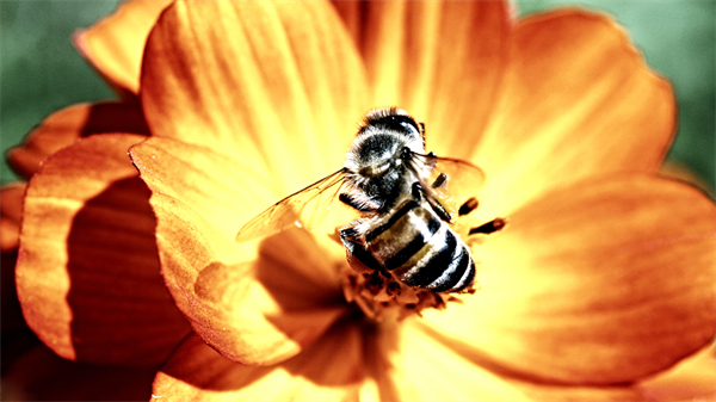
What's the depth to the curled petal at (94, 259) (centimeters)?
~8.6 cm
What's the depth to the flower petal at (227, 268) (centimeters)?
~8.5 cm
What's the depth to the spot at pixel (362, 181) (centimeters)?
~8.5 cm
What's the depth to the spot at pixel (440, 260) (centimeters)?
~8.1 cm
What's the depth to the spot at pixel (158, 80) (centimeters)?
~8.7 cm
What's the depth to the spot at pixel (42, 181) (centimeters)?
~8.3 cm
